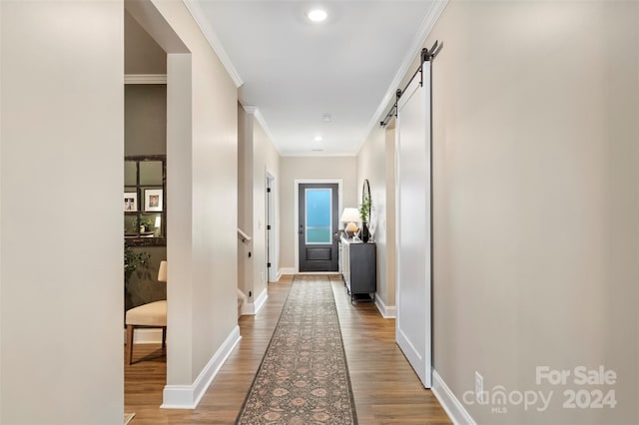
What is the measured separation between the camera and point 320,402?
241 cm

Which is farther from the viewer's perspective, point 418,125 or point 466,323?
point 418,125

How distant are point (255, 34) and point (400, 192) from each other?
1785mm

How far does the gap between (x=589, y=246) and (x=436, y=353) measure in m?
1.64

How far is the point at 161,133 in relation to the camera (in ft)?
11.9

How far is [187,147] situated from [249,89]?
1.76 metres

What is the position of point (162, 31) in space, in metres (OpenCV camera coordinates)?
(-0.90, -1.04, 2.13)

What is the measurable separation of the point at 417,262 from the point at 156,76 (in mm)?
2934

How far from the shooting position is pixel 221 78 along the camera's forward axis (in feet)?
10.2

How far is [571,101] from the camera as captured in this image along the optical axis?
118cm

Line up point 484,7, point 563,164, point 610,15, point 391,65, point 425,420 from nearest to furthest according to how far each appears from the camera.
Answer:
point 610,15
point 563,164
point 484,7
point 425,420
point 391,65

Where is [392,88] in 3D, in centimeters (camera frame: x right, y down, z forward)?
(76, -128, 382)

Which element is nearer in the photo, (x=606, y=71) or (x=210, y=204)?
(x=606, y=71)

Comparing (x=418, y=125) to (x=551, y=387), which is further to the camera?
(x=418, y=125)

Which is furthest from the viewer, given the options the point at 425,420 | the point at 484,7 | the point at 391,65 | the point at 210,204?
the point at 391,65

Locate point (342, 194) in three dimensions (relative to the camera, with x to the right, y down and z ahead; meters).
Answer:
(0.50, -0.39, 7.87)

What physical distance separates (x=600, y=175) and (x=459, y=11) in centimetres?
142

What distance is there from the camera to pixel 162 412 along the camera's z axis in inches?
91.0

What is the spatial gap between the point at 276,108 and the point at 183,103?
90.9 inches

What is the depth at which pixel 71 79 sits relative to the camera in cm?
124

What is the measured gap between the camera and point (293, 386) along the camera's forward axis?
104 inches

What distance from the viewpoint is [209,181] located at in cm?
276

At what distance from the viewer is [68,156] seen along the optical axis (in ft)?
4.04
